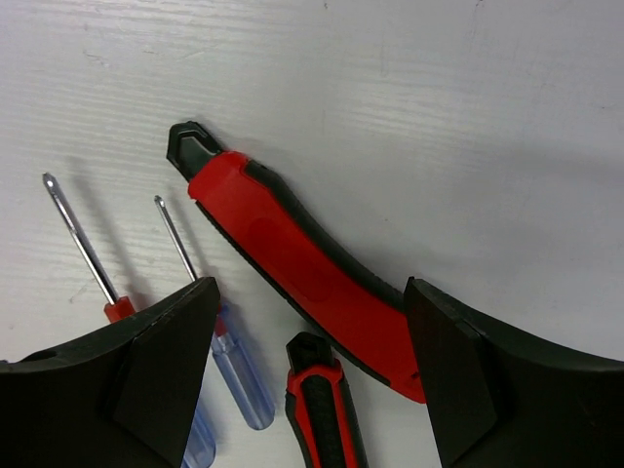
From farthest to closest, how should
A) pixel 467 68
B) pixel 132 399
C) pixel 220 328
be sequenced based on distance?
1. pixel 220 328
2. pixel 467 68
3. pixel 132 399

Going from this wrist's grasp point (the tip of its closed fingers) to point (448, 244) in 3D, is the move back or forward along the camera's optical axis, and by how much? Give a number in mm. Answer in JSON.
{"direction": "forward", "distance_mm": 20}

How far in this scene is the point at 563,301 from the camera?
0.583 ft

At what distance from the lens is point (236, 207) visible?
0.488 feet

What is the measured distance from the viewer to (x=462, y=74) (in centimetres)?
14.5

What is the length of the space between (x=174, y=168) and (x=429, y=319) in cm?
11.5

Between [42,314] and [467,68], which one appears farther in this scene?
[42,314]

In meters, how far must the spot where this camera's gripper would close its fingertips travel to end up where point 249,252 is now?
0.03

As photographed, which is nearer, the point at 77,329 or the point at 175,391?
the point at 175,391

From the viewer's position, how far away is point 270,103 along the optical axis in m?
0.15

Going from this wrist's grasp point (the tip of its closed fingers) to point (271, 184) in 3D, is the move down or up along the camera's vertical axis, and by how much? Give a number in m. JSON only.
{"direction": "up", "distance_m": 0.039}

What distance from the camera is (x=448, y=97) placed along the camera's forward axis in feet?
0.49

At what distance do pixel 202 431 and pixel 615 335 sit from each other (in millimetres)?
210

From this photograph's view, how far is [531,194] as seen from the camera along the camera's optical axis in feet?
0.53

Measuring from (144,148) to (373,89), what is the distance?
95 mm

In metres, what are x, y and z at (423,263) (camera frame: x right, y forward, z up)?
(0.052, 0.172, -0.014)

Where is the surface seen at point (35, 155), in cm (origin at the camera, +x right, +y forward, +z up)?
(-11.4, 15.8, 3.2)

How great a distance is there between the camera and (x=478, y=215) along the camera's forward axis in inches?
6.46

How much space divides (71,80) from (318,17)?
0.10 metres

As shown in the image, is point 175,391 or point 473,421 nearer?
point 473,421

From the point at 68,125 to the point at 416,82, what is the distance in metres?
0.14

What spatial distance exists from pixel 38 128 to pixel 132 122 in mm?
39

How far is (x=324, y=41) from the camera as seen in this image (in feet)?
0.47

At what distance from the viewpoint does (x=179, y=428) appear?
4.26 inches

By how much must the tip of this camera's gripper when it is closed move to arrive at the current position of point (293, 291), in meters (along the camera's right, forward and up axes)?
(-0.006, 0.008, -0.003)

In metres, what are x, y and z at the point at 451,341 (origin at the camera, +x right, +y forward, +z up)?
(0.036, 0.096, -0.028)

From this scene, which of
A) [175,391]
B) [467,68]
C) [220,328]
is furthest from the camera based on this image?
[220,328]
